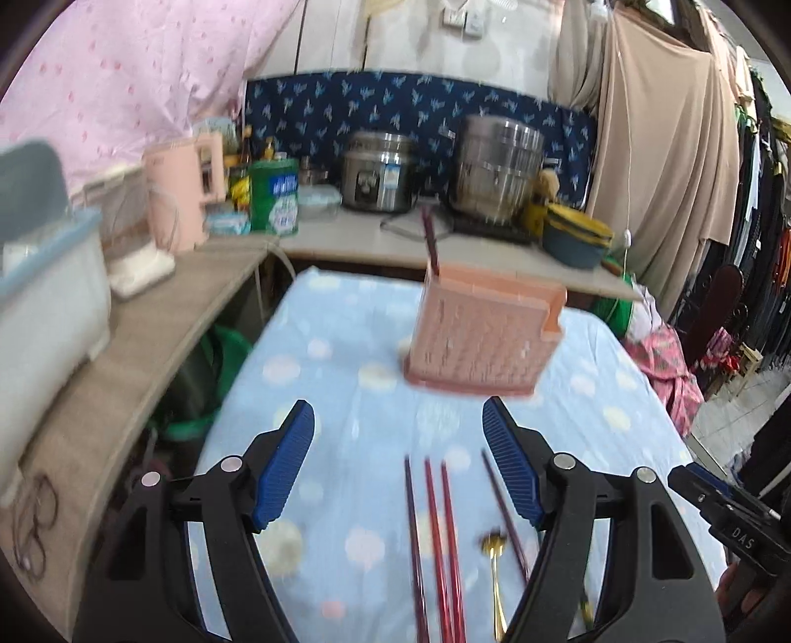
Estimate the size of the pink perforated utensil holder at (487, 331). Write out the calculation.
Actual size ≈ 15.2 cm
Edge pixels: (475, 393), (497, 273)
Size in the image = √((497 - 475)² + (393 - 273)²) = 122 px
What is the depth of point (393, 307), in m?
0.518
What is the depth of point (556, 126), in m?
0.918
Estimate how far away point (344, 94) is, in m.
0.895
